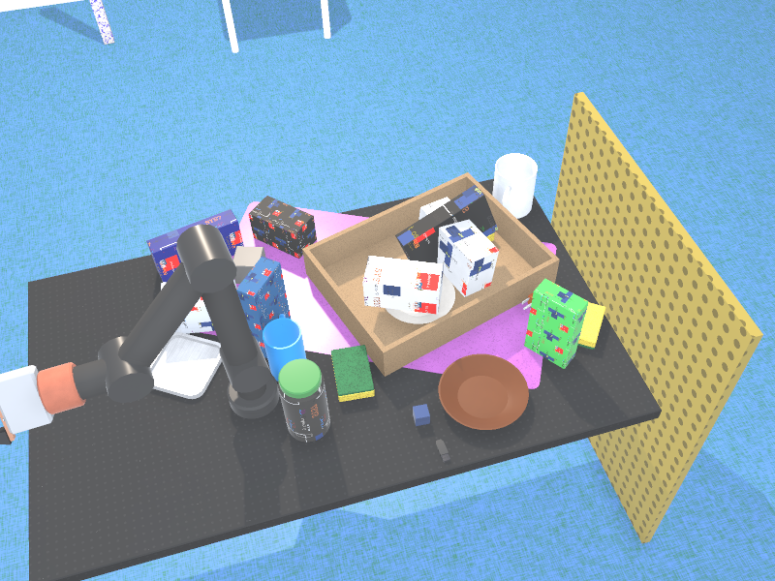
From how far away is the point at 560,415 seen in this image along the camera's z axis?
141.8 cm

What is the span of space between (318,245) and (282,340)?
21.9 centimetres

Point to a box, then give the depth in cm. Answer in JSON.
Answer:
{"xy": [464, 253], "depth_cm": 148.3}

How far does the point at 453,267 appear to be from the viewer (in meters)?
1.533

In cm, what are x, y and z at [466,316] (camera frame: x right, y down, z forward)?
(14.6, 4.8, 149.9)

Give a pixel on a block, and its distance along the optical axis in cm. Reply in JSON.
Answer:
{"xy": [420, 414], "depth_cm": 139.8}

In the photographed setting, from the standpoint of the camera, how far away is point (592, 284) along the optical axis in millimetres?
1850

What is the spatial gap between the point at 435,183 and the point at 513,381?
1400 millimetres

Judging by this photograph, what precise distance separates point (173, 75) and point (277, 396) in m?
2.134

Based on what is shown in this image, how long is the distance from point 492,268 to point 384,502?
0.772 meters

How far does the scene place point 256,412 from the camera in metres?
1.412

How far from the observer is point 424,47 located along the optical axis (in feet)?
10.699

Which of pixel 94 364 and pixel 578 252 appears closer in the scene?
pixel 94 364

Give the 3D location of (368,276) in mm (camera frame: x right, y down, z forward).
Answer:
(-34, -26, 1473)

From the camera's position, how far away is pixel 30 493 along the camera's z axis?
1351mm

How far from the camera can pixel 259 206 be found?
1672mm

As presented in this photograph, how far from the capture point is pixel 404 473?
1.356 m

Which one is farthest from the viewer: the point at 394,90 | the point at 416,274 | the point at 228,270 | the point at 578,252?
the point at 394,90

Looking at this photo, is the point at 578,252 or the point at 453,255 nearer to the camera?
the point at 453,255
